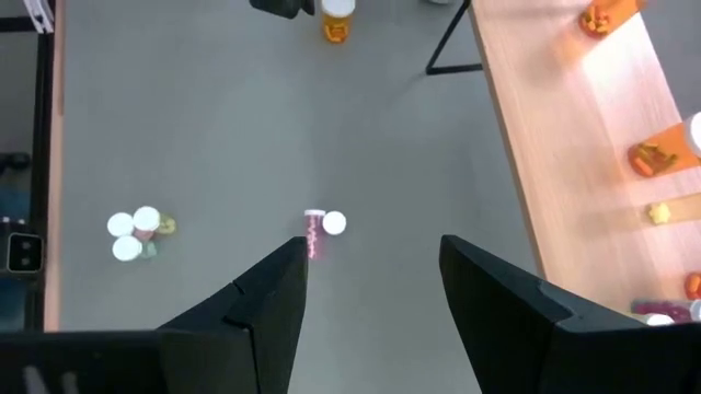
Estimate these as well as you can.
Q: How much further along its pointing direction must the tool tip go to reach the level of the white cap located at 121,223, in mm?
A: 251 millimeters
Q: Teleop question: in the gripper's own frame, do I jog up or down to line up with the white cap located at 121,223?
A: Down
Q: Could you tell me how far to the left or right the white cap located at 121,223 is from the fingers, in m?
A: Left: 0.256 meters
